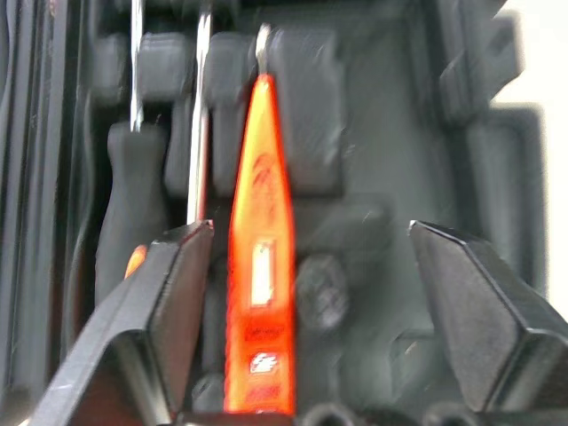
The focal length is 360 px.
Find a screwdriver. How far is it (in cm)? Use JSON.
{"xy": [261, 376], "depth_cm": 9.4}
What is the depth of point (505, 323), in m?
0.064
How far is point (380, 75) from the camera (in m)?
0.124
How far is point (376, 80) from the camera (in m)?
0.124
